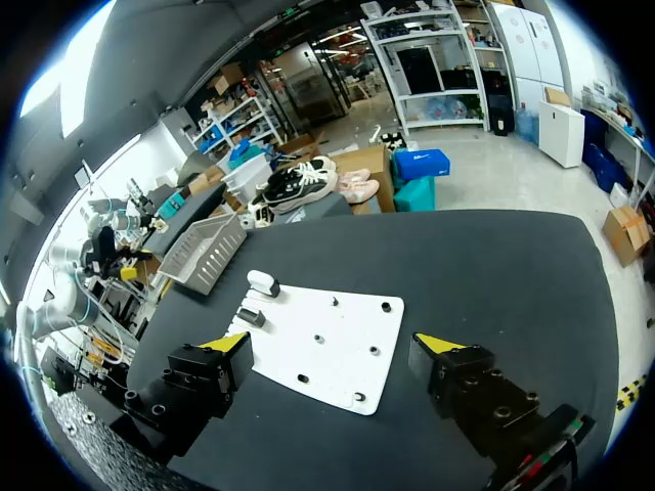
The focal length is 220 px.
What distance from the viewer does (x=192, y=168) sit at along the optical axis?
3.224 metres

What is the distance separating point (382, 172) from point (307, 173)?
0.435m

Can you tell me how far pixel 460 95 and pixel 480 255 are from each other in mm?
2955

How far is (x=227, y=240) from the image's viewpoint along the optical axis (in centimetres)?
54.1

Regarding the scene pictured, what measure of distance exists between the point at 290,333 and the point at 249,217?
3.105 ft

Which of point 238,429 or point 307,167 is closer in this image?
point 238,429

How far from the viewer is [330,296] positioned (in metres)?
0.329

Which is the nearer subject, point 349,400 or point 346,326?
point 349,400

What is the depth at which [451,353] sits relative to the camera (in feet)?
0.229

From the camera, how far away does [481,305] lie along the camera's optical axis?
0.741ft

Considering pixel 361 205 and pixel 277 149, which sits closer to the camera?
pixel 361 205

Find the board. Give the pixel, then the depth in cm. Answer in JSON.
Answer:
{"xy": [333, 353], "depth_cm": 26.3}

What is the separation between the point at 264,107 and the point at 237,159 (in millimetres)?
1256

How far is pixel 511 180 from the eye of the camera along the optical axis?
1.275m

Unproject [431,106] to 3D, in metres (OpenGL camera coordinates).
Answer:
(1.340, 2.027, -2.168)

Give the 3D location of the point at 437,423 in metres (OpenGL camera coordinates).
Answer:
(0.114, -0.180, -0.159)

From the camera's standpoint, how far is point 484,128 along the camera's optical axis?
1.922 m

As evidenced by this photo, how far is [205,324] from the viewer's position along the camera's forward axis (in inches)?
16.38

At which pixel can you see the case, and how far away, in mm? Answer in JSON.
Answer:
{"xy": [264, 283], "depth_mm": 346}
